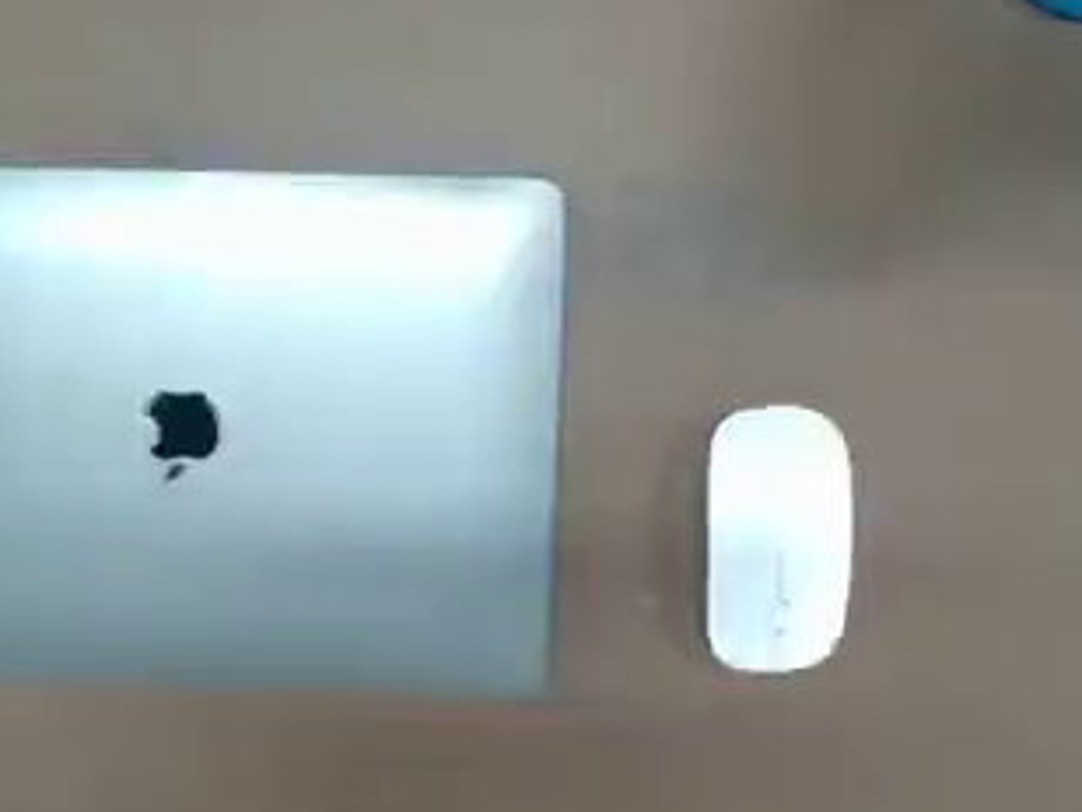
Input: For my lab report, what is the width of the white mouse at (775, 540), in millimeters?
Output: 61 mm
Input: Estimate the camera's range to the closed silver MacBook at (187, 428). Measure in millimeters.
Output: 558 mm
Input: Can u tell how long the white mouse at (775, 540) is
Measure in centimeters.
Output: 11.3 cm
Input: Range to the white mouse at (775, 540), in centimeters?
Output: 55.8 cm
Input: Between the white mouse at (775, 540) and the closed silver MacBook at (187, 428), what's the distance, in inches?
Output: 9.7 in
